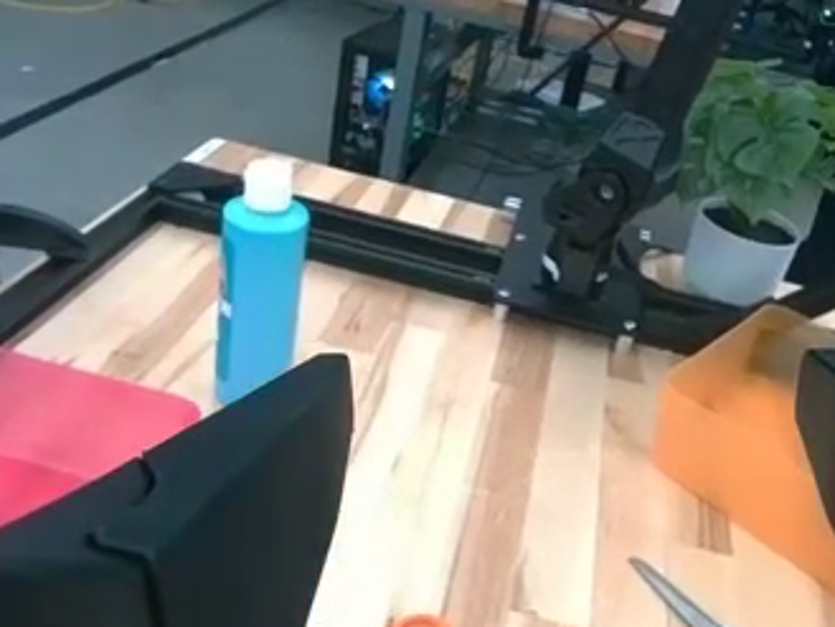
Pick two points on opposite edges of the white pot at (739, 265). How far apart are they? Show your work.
Actual span ≈ 9.0 cm
Edge pixels: (690, 244), (789, 267)
Span in pixels = √((789 − 690)² + (267 − 244)²) = 102 px
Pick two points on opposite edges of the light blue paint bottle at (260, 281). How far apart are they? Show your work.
Actual span ≈ 4.6 cm
Edge pixels: (222, 280), (300, 283)
Span in pixels = √((300 − 222)² + (283 − 280)²) = 78 px
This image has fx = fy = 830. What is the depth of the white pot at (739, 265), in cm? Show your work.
Depth = focal length × actual span / span in pixels = 830 × 9.0 / 102 = 73.2 cm
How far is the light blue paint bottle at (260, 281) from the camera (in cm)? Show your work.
Depth = focal length × actual span / span in pixels = 830 × 4.6 / 78 = 48.9 cm
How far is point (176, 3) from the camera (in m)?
4.06
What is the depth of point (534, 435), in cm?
57.6
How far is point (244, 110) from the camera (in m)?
3.08
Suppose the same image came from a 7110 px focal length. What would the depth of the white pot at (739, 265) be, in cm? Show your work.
Depth = focal length × actual span / span in pixels = 7110 × 9.0 / 102 = 627.4 cm
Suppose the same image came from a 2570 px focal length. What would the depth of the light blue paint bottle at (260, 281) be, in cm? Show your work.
Depth = focal length × actual span / span in pixels = 2570 × 4.6 / 78 = 151.6 cm
